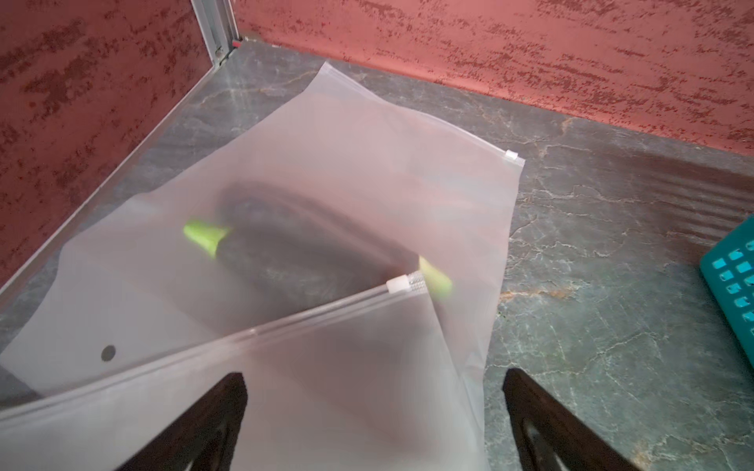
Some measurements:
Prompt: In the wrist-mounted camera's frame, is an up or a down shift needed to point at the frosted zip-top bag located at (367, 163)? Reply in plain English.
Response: Up, toward the frosted zip-top bag located at (367, 163).

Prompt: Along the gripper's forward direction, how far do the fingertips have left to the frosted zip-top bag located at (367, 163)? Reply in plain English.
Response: 7.5 inches more.

